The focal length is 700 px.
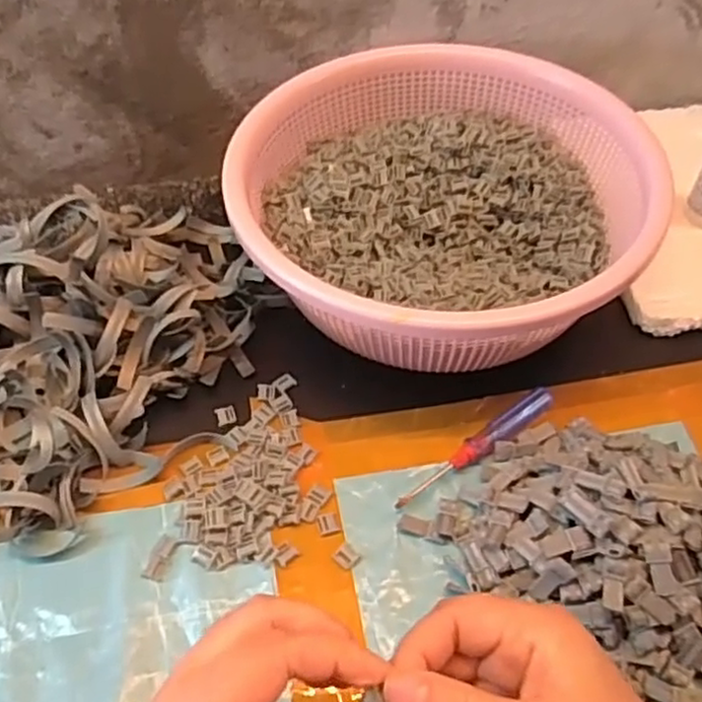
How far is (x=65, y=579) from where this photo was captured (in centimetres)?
38.5

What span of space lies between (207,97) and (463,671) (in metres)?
0.45

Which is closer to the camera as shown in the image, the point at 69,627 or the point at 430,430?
the point at 69,627

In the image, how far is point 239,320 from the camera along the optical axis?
0.48 meters

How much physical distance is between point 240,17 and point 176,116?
96mm

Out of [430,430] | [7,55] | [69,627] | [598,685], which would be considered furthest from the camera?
[7,55]

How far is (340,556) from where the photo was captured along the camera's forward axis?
393 millimetres

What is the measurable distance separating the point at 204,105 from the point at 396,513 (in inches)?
13.84

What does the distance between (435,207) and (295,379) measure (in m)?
0.16

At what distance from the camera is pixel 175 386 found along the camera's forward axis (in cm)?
45.4

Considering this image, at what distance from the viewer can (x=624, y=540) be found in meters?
0.36

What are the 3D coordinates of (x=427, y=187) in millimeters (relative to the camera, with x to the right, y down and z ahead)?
(56, -119, 512)

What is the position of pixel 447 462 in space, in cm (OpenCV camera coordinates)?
(5.8, 6.8, 42.5)

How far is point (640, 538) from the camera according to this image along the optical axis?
35.6 cm

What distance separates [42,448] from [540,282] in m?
0.33

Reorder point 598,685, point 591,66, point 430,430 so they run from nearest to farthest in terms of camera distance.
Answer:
1. point 598,685
2. point 430,430
3. point 591,66

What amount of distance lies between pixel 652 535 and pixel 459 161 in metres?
0.29

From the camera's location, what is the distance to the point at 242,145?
0.46 metres

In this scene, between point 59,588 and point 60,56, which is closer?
point 59,588

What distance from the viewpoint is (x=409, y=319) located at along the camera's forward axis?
373 mm

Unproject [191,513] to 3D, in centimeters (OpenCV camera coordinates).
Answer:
(-9.2, 9.3, 40.3)

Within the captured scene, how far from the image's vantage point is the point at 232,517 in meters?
0.40
